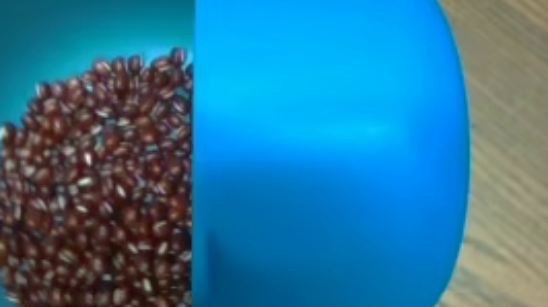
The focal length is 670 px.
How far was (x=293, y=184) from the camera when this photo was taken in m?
0.10

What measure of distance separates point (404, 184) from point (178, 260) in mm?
151

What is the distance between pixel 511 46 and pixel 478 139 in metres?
0.05

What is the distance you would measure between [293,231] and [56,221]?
16.3 cm

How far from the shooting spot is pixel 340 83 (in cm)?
9.8

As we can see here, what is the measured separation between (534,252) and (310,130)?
9.11 inches

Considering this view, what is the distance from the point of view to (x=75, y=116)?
9.75 inches

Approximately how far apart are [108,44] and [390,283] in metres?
0.18

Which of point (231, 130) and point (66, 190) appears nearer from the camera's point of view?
point (231, 130)

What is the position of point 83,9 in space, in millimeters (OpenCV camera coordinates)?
(-69, -52, 235)

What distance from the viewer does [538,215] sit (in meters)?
0.30

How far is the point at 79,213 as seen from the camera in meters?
0.24

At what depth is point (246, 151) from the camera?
95 millimetres

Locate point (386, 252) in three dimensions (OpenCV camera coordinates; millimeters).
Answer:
(17, 15, 104)

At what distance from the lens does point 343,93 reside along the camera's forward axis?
98mm

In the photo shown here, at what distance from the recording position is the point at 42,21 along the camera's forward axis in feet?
0.76

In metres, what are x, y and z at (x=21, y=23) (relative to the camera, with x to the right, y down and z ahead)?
(-0.088, -0.045, 0.225)

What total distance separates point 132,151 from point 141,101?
0.063 feet

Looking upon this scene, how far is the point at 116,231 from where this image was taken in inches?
9.36
